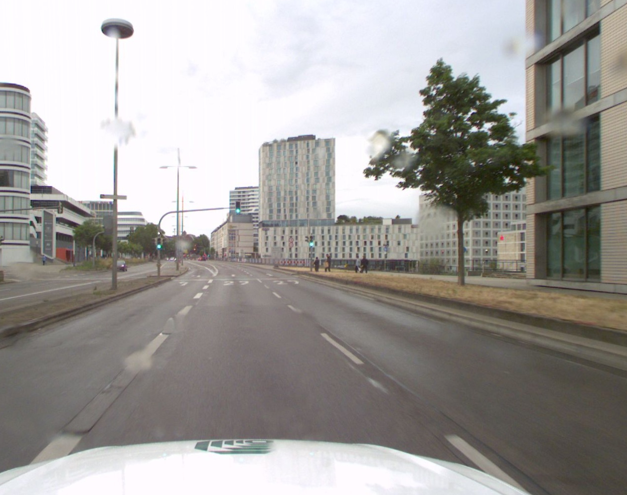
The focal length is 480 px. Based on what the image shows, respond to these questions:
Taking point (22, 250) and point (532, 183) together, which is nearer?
point (532, 183)

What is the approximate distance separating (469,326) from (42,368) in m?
8.76

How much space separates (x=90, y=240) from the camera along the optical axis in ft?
200

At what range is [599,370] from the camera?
23.3 ft

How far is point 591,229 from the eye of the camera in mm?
25541

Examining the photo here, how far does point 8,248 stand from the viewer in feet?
190

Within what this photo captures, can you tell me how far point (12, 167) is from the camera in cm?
5892

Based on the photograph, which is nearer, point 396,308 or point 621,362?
point 621,362

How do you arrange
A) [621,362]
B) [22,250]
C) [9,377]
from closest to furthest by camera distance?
[9,377] < [621,362] < [22,250]

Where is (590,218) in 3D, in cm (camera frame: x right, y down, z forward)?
(1257, -133, 2555)

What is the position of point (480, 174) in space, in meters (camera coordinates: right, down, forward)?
(6.22, -2.81, 20.48)

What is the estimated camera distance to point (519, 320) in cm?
1037

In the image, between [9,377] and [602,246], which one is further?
[602,246]

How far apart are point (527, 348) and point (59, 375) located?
7.34 metres

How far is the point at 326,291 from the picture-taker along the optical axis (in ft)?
73.3

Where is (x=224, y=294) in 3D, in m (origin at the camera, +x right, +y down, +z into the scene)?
(-4.10, 2.03, 20.83)

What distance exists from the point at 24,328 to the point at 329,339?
6587 millimetres

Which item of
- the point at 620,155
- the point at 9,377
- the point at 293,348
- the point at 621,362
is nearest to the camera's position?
the point at 9,377

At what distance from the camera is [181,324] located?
11.3 meters

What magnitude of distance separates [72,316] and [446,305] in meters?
10.2

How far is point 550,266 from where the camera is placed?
1021 inches

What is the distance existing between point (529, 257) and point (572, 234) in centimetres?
210

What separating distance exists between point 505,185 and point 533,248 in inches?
179
